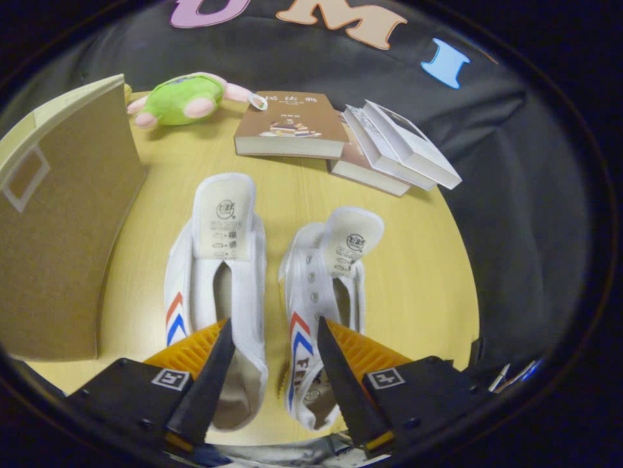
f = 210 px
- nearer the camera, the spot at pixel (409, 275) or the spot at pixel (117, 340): The spot at pixel (117, 340)
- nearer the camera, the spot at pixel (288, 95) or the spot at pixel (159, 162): The spot at pixel (159, 162)
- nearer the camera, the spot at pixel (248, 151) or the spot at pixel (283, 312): The spot at pixel (283, 312)
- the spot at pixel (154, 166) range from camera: 23 centimetres
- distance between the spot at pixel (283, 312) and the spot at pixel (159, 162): 29 centimetres
